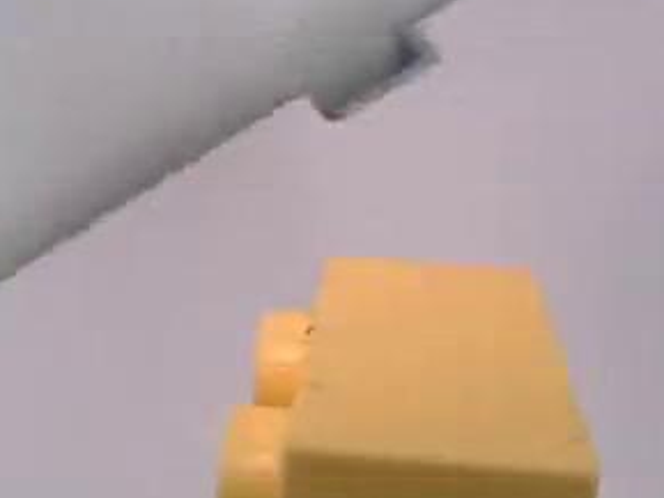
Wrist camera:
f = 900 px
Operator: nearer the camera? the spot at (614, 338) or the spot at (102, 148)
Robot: the spot at (614, 338)
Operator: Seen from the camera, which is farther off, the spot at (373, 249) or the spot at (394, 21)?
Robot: the spot at (394, 21)
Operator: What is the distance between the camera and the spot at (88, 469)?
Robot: roughly 14.4 inches
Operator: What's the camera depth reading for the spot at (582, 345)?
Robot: roughly 13.2 inches
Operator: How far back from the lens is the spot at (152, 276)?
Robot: roughly 16.4 inches
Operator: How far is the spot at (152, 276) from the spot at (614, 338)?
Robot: roughly 8.2 inches
